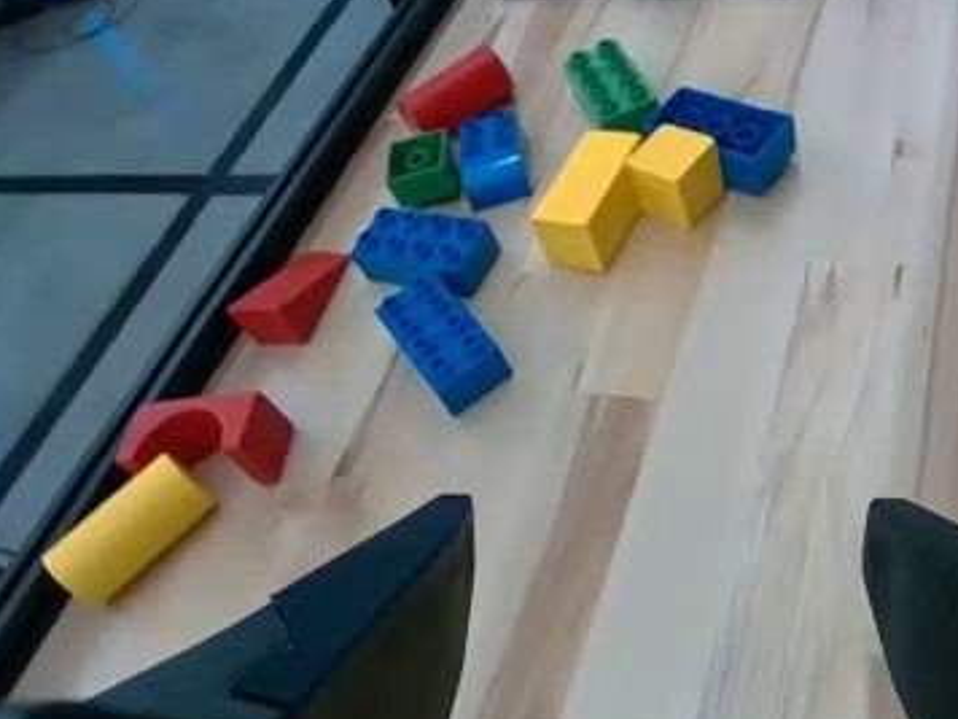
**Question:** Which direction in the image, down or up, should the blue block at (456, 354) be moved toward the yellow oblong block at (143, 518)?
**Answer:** down

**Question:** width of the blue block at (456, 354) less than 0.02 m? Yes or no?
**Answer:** no

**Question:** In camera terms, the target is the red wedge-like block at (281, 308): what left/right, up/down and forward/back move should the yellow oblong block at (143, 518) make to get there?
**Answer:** right: 0.036 m, then up: 0.089 m, then forward: 0.054 m

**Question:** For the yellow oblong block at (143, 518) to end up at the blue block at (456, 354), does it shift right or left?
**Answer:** right

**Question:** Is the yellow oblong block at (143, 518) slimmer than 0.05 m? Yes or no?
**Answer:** yes

